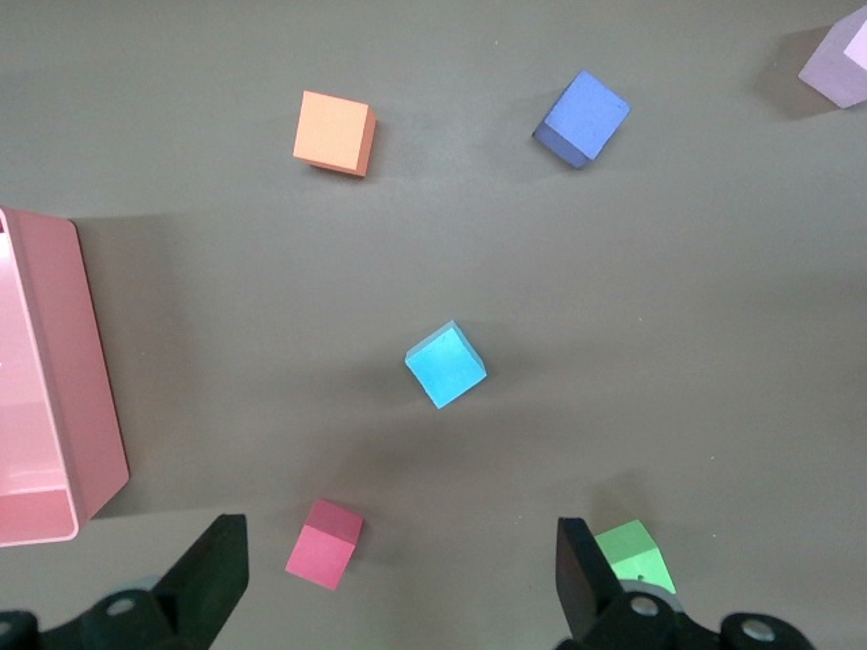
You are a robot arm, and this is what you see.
If this photo were mirrored horizontally, on which side of the red block @ (327, 542) would the gripper appear, right or left? left
Going from the top of the image toward the bottom, which do you get to later: the red block @ (327, 542) or the blue block @ (443, 362)? the red block
